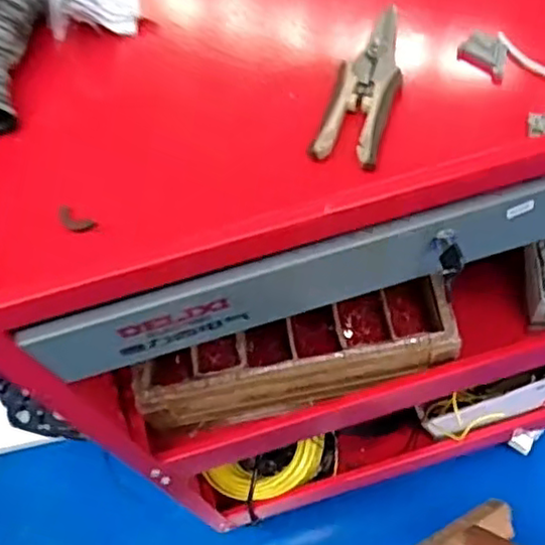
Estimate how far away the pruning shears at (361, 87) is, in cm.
54.7
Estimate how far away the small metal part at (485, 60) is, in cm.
56.2
